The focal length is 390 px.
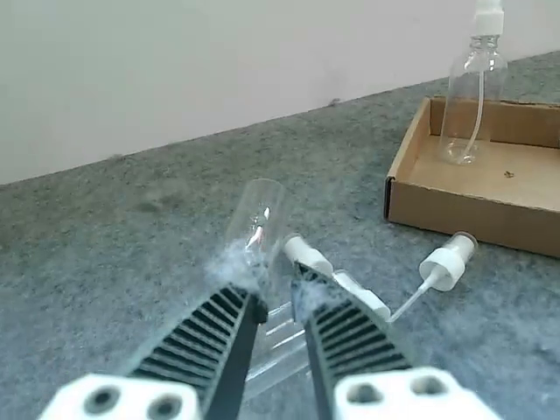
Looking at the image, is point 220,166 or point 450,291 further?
point 220,166

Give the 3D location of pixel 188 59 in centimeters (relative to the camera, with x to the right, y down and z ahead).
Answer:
(-9.7, -15.8, 42.2)

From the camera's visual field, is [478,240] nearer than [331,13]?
Yes

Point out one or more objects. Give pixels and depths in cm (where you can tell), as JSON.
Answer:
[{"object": "box", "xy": [455, 213], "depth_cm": 28.1}, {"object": "carpet", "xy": [279, 297]}]

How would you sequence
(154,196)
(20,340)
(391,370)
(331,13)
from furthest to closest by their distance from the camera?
(331,13)
(154,196)
(20,340)
(391,370)

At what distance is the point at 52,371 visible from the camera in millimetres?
243

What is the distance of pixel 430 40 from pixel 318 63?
15.0 cm

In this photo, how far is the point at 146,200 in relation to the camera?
37.7 centimetres

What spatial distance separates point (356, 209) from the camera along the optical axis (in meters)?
0.33

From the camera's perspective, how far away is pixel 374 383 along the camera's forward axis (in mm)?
77

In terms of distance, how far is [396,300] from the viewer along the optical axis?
0.25 meters

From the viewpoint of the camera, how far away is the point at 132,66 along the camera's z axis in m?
0.41

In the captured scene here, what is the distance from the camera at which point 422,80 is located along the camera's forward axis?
20.58 inches

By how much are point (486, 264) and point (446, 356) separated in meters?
0.08

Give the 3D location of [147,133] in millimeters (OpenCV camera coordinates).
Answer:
(-151, -84, 451)

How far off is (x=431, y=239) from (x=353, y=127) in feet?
0.63

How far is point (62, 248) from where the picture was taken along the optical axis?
0.34m

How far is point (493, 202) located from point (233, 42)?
1.005 ft
